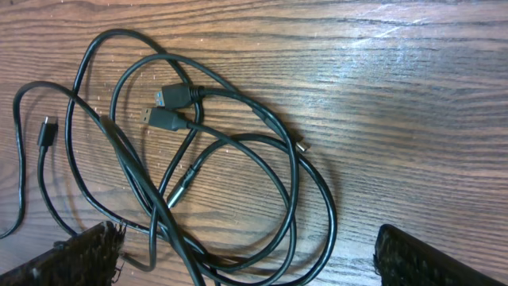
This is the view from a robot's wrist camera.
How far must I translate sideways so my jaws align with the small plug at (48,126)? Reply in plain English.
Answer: The side offset from the fingertips to the small plug at (48,126) works out to 19.5 centimeters left.
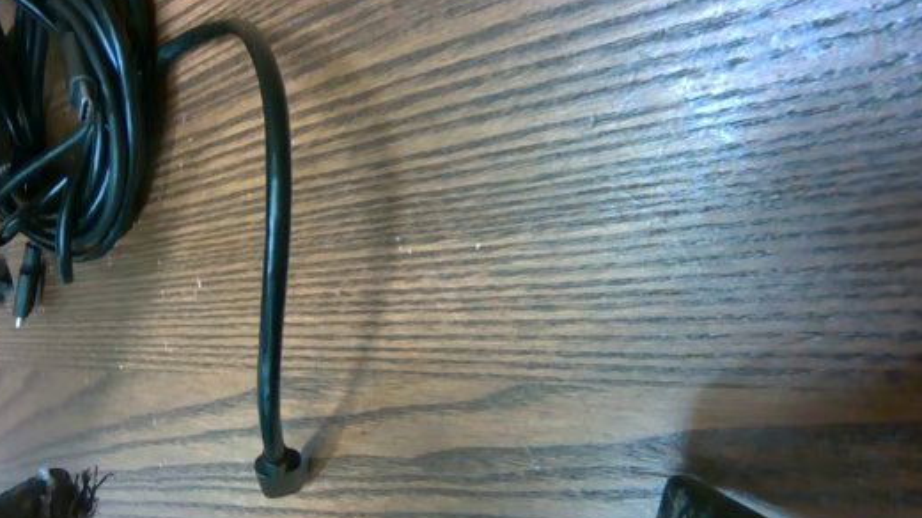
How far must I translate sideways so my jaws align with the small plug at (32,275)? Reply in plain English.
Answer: The side offset from the fingertips to the small plug at (32,275) works out to 15.3 centimeters left.
